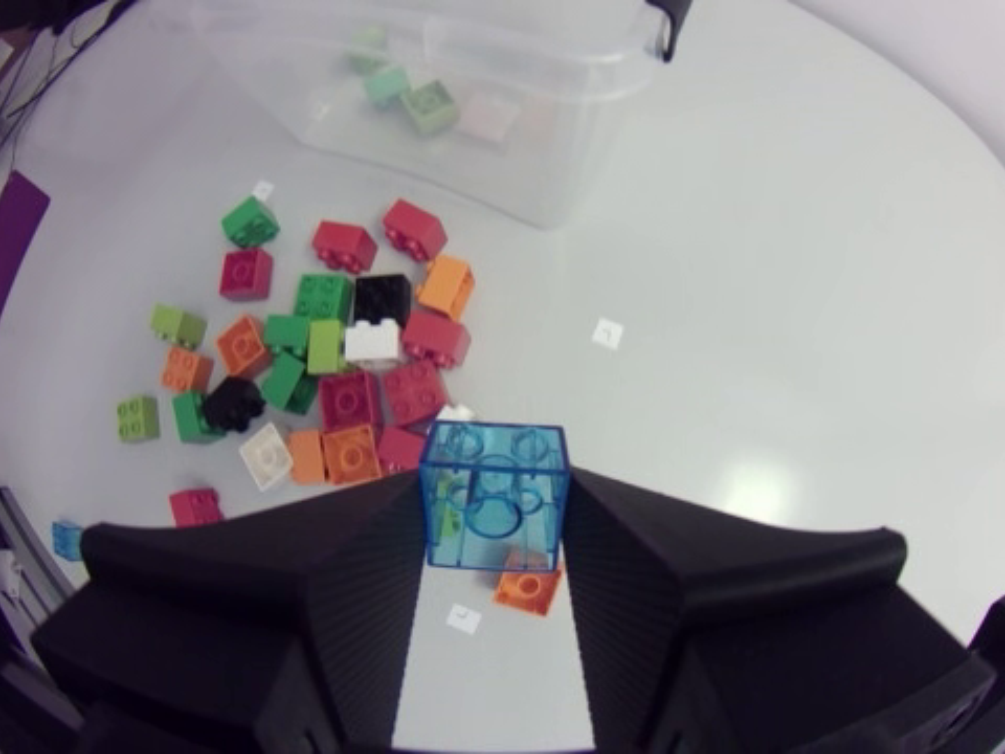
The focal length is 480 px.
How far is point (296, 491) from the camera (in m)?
0.278
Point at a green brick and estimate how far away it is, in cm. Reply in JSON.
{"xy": [139, 428], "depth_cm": 27.5}
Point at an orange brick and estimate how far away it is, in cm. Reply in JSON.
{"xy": [447, 290], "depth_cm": 26.5}
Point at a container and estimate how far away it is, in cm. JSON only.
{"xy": [465, 93], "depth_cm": 17.4}
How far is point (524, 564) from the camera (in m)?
0.097
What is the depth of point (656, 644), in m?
0.047
